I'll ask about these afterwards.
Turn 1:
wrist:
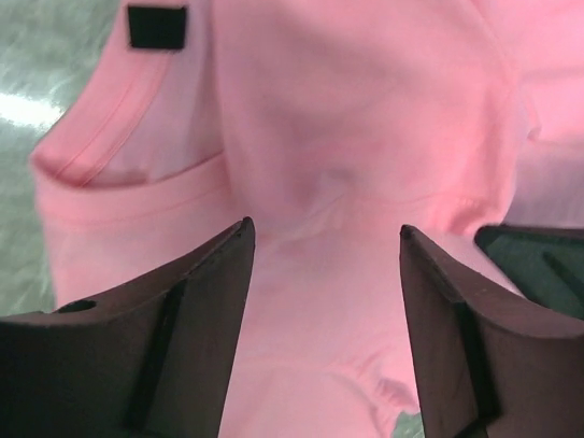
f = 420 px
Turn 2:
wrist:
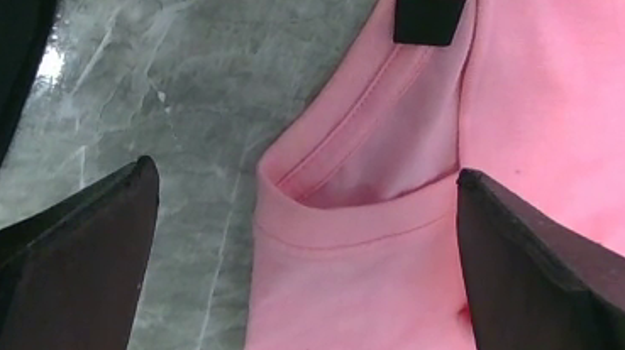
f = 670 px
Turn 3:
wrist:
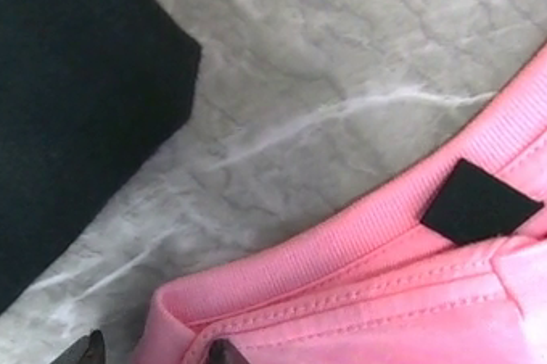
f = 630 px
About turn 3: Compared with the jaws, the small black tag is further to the right in the image.
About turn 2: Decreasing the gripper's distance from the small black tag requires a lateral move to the right.
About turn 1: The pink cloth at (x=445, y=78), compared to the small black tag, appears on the right side in the image.
